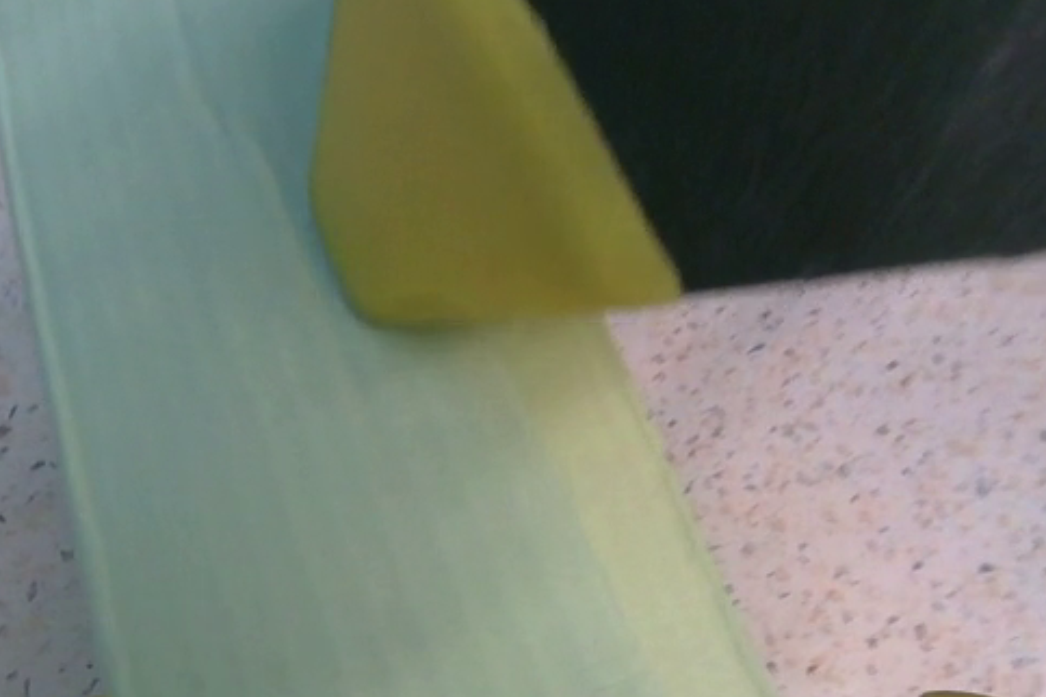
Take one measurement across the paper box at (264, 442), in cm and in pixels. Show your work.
Real size: about 5.1 cm
Opposite edges: (67, 482), (623, 372)
Apparent size = sqrt((623 - 67)^2 + (482 - 372)^2) = 567 px
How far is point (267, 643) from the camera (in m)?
0.066
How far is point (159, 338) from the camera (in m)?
0.077
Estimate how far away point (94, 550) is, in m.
0.069
